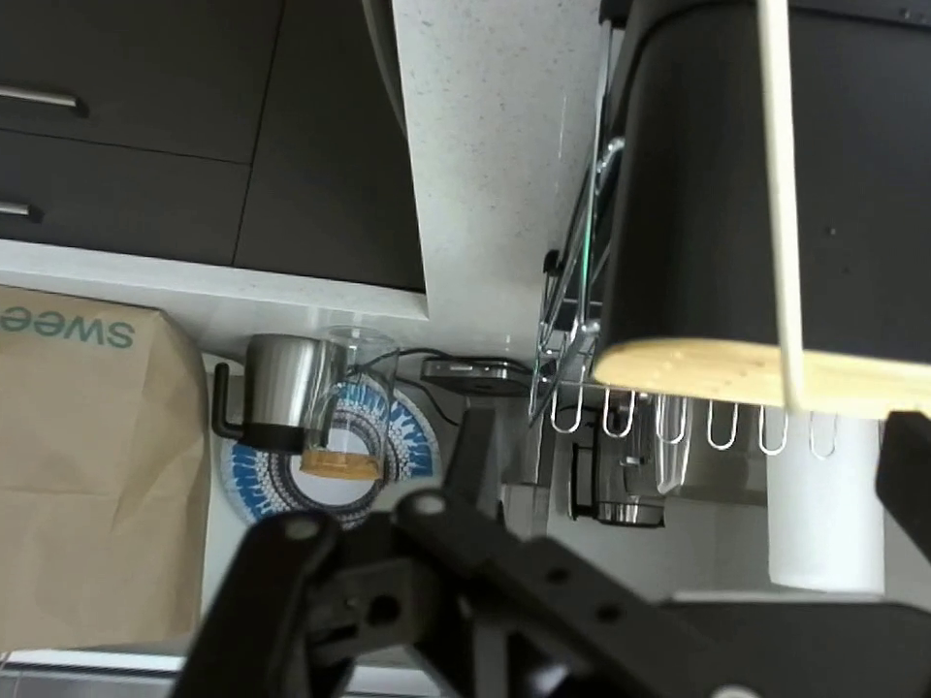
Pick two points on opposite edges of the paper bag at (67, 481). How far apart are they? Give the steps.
Real span: about 48.1 cm
Opposite edges: (67, 298), (67, 648)
Span in pixels = 648 - 298 = 350 px
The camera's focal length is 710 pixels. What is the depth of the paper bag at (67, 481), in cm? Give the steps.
Distance from the camera = focal length * real span / span in pixels = 710 * 48.1 / 350 = 97.6 cm
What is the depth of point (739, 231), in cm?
18.7
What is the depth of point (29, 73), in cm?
97.6
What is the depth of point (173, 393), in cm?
107.9
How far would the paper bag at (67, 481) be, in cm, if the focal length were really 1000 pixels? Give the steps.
Distance from the camera = focal length * real span / span in pixels = 1000 * 48.1 / 350 = 137.4 cm
